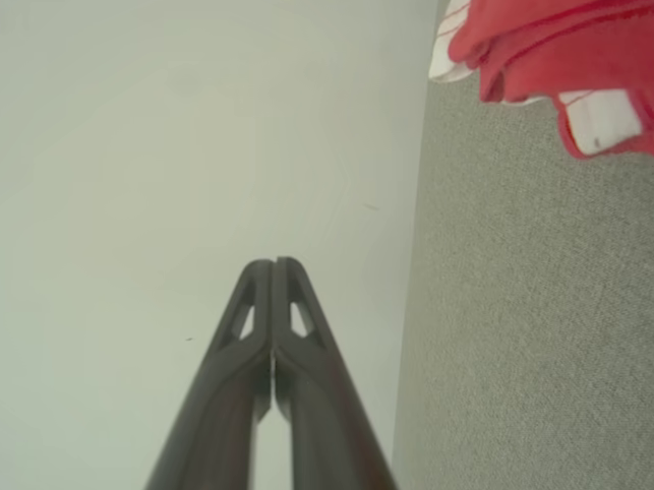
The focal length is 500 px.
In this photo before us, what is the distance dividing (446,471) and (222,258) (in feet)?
1.179

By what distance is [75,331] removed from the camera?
0.605 m

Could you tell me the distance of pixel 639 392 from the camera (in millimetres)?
187

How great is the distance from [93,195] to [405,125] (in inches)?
14.65

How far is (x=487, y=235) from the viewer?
0.322 meters

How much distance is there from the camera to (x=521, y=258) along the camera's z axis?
0.907 feet

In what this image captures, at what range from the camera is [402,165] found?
0.597 meters

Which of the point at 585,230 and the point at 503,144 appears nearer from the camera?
the point at 585,230

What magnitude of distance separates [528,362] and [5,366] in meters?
0.625

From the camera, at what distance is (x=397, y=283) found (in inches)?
25.51

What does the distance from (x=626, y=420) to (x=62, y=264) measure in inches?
23.31

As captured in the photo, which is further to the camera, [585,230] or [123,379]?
[123,379]

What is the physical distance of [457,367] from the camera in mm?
365

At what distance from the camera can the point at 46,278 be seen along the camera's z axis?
0.590 meters

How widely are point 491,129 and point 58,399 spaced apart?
0.603m

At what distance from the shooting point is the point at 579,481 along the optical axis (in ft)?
0.711

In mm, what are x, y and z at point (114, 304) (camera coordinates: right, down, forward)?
(-268, 75, 614)

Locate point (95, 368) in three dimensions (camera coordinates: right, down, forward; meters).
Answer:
(-0.296, 0.158, 0.616)

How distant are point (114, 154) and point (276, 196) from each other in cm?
19.2

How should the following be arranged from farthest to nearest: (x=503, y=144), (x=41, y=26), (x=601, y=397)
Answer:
(x=41, y=26) > (x=503, y=144) > (x=601, y=397)

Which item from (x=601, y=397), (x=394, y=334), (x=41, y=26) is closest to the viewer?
(x=601, y=397)

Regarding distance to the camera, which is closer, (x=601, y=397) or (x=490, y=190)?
(x=601, y=397)

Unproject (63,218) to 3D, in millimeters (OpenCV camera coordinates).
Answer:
(-314, -32, 578)
